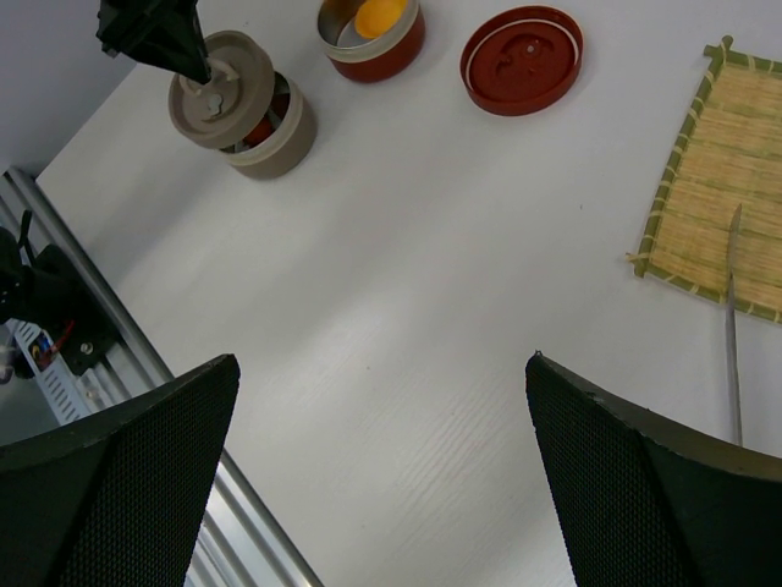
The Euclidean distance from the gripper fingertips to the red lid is 44 cm.
